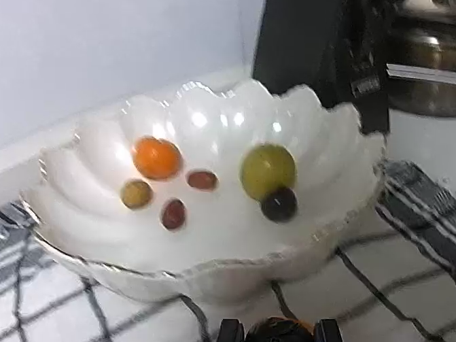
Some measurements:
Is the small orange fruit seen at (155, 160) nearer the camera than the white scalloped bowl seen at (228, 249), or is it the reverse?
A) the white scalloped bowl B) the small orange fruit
A) the white scalloped bowl
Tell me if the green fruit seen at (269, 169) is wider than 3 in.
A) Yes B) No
B) No
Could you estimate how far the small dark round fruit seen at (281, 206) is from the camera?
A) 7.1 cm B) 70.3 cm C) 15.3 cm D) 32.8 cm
D) 32.8 cm
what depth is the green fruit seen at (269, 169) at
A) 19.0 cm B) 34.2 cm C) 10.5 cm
B) 34.2 cm
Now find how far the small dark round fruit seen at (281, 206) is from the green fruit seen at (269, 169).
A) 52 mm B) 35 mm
B) 35 mm
